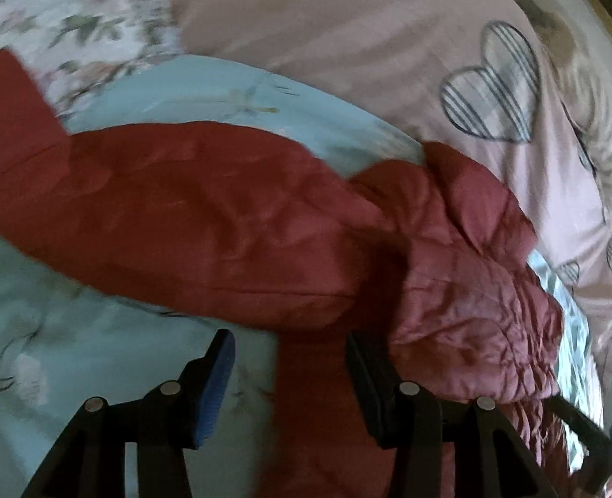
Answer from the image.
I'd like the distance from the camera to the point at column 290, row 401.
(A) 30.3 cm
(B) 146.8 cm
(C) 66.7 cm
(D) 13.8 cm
(D)
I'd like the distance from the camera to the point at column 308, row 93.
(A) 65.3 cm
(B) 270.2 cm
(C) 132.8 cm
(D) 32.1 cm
(D)
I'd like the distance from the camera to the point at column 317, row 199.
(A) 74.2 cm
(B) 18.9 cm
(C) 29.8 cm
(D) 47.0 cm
(B)
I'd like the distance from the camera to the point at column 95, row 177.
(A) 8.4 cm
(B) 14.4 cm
(B)
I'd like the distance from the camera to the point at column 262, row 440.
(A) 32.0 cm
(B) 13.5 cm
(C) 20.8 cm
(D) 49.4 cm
(B)
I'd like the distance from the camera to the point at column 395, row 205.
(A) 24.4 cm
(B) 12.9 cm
(A)
